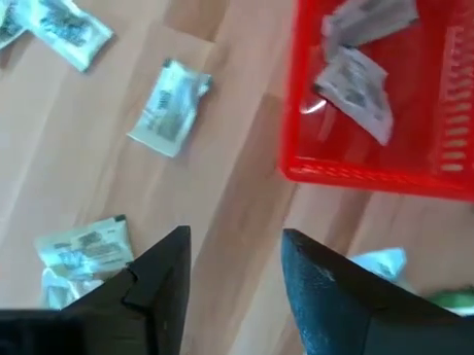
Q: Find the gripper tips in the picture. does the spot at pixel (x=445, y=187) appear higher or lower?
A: The spot at pixel (x=445, y=187) is higher in the picture.
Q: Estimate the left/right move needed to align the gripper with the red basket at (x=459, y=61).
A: Measured left/right from the fingertips, the red basket sits 14.0 cm right.
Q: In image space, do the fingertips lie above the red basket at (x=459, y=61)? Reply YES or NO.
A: NO.
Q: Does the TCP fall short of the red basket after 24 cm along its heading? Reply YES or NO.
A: NO
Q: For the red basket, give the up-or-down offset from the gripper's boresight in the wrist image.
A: In the eye-in-hand camera, the up/down gap between the gripper's aim and the red basket is 6.0 cm up.
